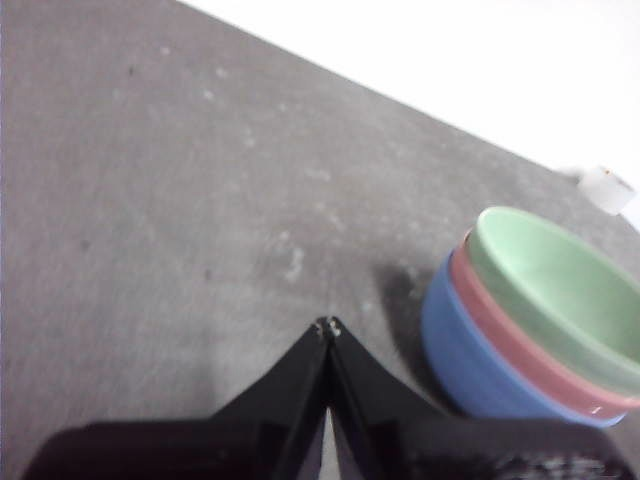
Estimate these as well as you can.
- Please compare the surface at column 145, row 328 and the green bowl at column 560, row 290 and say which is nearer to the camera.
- The surface at column 145, row 328
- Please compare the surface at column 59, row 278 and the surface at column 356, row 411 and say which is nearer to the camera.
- The surface at column 356, row 411
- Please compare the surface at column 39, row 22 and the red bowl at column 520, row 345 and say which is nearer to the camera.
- The red bowl at column 520, row 345
